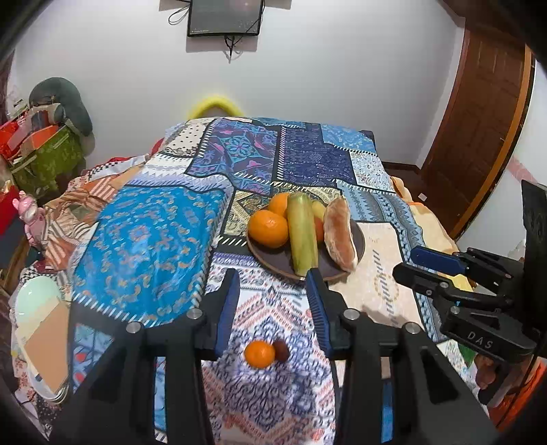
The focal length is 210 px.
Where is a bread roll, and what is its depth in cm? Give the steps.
Position in the image: (340, 236)
Opposite edges: (332, 200), (344, 270)
Span in the image = sqrt((344 - 332)**2 + (270 - 200)**2) = 71 px
Physical span ~ 10.0 cm
Distance from the camera = focal length * physical span / span in the image = 210 * 10.0 / 71 = 29.6 cm
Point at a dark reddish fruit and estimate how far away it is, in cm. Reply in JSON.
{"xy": [280, 349], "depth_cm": 20.6}
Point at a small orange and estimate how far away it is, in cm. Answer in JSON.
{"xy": [260, 353], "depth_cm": 19.1}
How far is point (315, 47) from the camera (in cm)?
96.4
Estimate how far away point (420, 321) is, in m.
0.248
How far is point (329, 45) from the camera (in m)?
0.963
